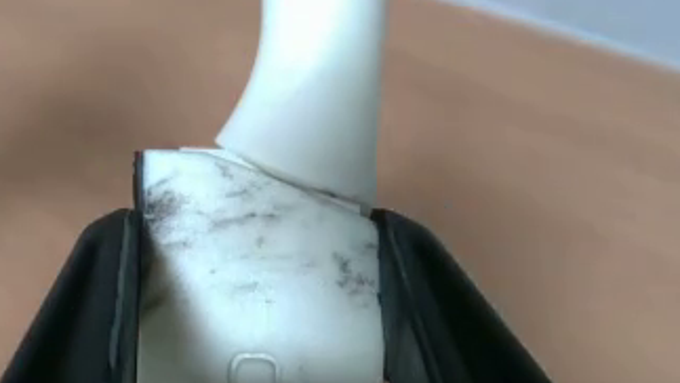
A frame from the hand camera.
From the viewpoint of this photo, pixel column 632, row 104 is 0.663 m away.
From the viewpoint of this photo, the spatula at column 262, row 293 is 0.112 m away.
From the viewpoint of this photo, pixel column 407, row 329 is 0.103 m away.
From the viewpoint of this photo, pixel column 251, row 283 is 0.112 m away.
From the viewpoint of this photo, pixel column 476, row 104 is 0.668 m away.
